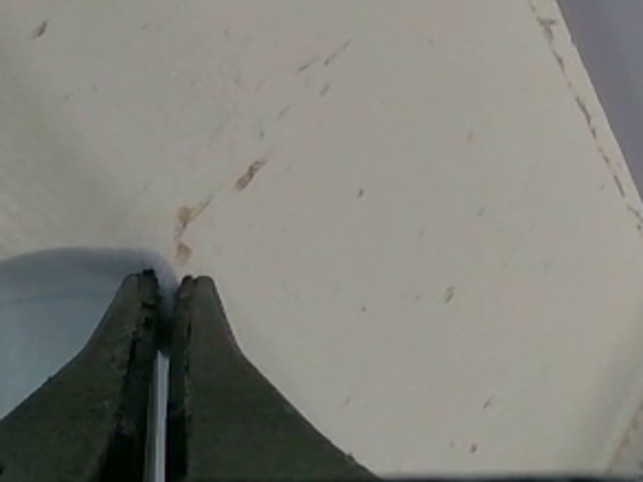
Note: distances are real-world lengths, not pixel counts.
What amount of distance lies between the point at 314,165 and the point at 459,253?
0.124m

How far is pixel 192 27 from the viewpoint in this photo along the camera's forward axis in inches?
11.76

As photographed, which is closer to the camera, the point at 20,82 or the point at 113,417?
the point at 113,417

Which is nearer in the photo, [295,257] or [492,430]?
[295,257]

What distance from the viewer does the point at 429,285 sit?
443 mm

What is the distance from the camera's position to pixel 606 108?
53.8 cm

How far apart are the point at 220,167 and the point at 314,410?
5.29 inches

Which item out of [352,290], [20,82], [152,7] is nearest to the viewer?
[20,82]

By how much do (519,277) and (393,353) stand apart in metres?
0.108

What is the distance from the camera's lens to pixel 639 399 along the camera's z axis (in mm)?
671

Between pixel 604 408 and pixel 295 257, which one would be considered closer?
pixel 295 257

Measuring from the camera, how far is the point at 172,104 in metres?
0.301

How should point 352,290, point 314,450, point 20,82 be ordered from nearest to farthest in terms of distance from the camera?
point 314,450
point 20,82
point 352,290

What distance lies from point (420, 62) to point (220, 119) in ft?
0.389

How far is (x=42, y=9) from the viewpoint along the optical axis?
0.256m

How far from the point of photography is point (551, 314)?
542mm

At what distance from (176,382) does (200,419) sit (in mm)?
13

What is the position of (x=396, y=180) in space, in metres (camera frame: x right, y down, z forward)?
(0.034, -0.029, 0.403)

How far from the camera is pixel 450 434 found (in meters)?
0.492

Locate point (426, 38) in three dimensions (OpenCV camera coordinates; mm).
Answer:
(48, -94, 394)

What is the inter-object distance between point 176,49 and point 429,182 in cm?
16.7

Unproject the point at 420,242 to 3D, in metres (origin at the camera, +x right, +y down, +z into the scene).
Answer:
(0.047, 0.000, 0.429)

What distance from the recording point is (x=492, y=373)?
508 millimetres
